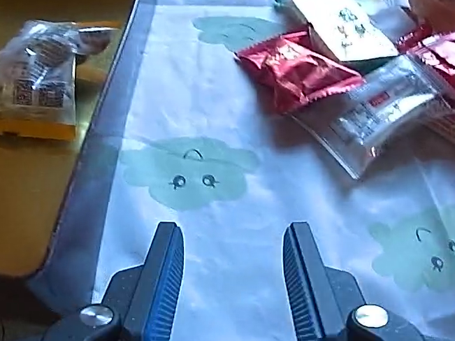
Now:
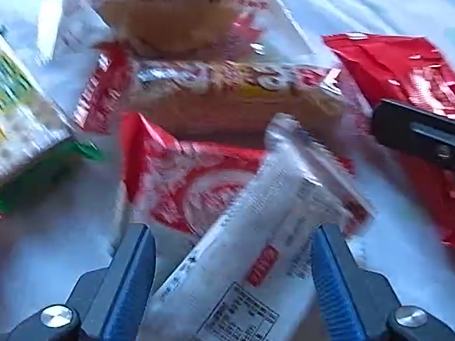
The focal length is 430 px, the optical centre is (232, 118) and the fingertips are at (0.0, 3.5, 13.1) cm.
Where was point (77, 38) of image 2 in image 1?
[393, 9]
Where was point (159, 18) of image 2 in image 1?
[445, 14]
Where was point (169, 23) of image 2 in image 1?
[448, 19]
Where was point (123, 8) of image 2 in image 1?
[427, 0]
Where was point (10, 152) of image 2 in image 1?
[361, 51]
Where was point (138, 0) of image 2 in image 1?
out of view
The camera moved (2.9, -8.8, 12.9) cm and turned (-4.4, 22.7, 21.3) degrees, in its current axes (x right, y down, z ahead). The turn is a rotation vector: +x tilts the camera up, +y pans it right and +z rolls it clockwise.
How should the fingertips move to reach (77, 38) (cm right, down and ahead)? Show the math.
Match in image 1: (393, 9)
Lens distortion: too large to triangulate
Estimated depth ≈ 17.9 cm
Right of the camera ≈ -6.8 cm
Down from the camera ≈ -3.6 cm
From the fingertips = (right, down, depth) − fingertips = (-6.8, -3.6, 17.9) − (0.0, 3.5, 13.1) = (-6.8, -7.1, 4.8) cm
Between the fingers? no
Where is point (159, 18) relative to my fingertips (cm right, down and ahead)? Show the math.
Match in image 1: (445, 14)
Lens distortion: too large to triangulate
Estimated depth ≈ 17.5 cm
Right of the camera ≈ -3.1 cm
Down from the camera ≈ -4.2 cm
From the fingertips = (right, down, depth) − fingertips = (-3.1, -4.2, 17.5) − (0.0, 3.5, 13.1) = (-3.1, -7.7, 4.4) cm
Between the fingers? no
